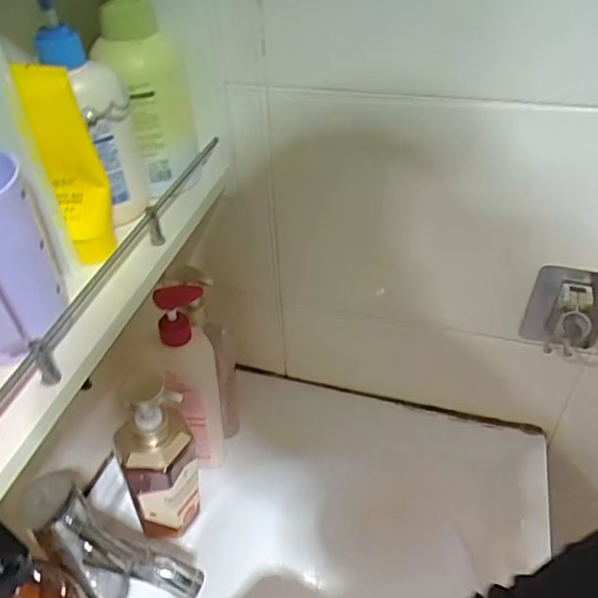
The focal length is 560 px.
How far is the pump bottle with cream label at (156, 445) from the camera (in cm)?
55.2
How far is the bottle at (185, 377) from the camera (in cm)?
60.0
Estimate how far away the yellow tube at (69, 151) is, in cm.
40.0
